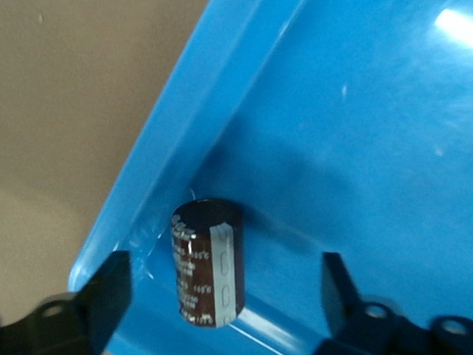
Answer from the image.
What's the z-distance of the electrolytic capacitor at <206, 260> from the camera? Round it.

0.14 metres

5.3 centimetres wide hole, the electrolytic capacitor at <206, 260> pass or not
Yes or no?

Yes

